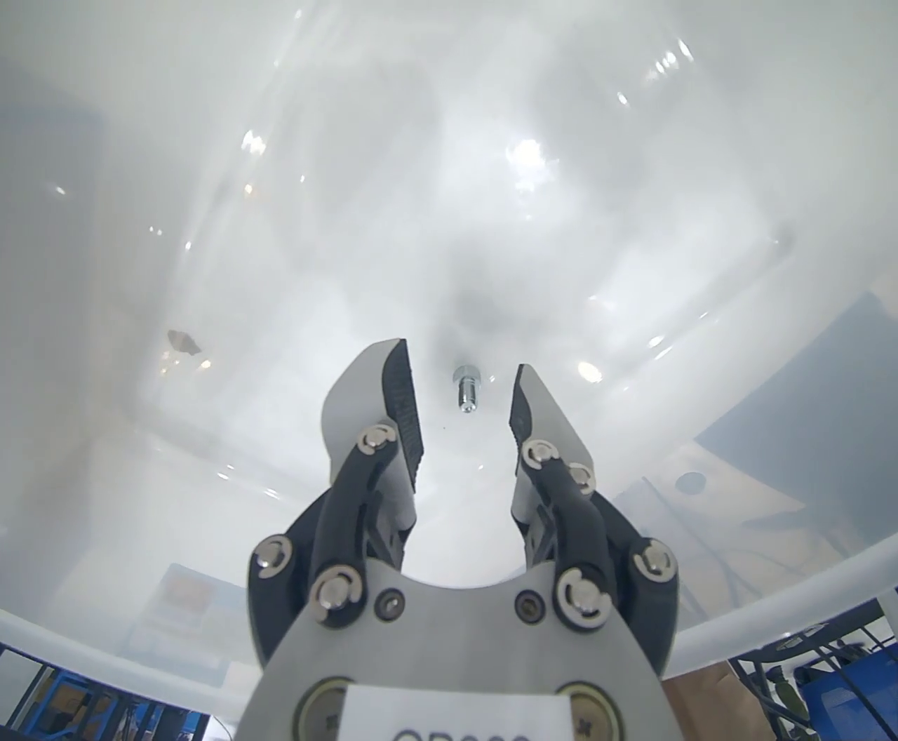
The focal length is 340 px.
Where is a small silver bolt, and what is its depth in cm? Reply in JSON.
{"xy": [466, 391], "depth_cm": 15.3}
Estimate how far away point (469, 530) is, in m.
0.226
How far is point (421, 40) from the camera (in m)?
0.093
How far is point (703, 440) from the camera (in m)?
0.179
